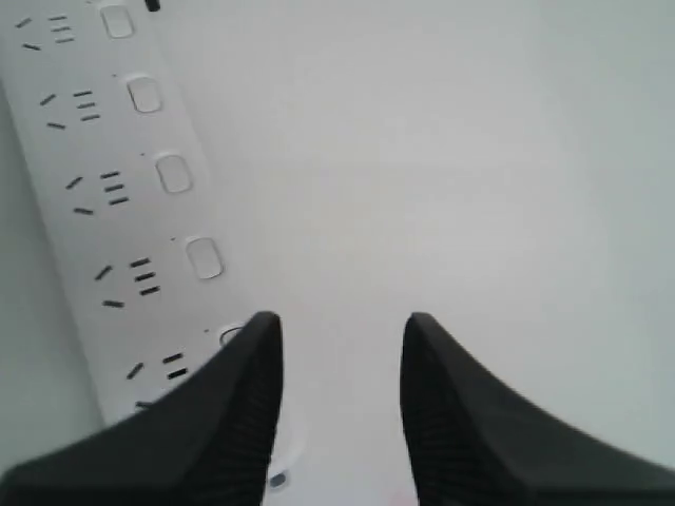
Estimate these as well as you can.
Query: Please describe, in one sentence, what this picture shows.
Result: A white power strip with a row of sockets and switches lies on a pale surface, with two black gripper fingers in the foreground.
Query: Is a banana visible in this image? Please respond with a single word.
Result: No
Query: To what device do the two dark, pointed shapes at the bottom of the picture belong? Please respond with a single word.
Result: Gripper
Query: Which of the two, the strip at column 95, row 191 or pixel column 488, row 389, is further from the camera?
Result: strip at column 95, row 191
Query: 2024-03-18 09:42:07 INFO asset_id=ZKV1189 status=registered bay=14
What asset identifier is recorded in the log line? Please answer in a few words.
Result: ZKV1189
